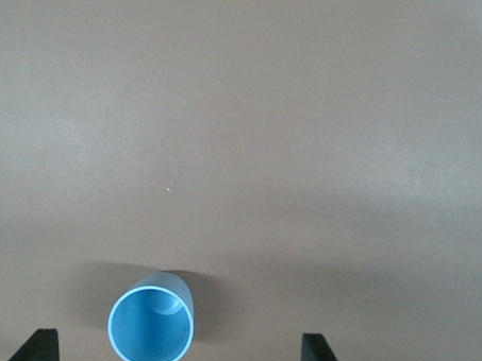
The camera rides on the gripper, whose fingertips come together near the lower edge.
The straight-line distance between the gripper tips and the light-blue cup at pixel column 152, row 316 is 13 in.
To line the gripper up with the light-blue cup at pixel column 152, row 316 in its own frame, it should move 2 in to the left and 4 in down.
